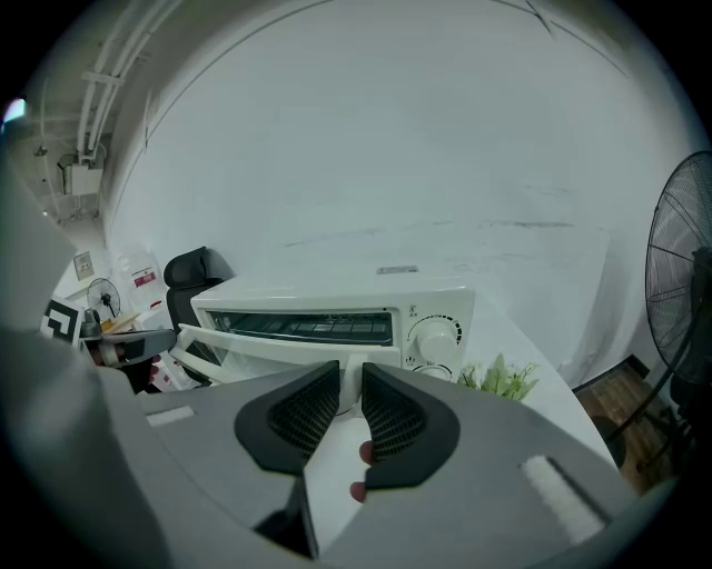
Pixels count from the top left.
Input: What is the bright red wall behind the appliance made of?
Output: The wall isn't red; it is white, and its material can't be told for sure from the photo.
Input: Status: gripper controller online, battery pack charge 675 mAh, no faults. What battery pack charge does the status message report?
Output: 675 mAh
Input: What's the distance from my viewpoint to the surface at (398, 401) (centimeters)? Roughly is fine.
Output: 7cm
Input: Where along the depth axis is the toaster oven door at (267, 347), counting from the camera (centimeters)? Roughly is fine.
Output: 14cm
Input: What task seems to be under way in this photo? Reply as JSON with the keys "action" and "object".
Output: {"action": "opening or closing the door", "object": "toaster oven"}
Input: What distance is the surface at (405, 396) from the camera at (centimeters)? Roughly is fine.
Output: 7cm
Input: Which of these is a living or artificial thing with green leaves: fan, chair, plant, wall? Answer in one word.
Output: Plant
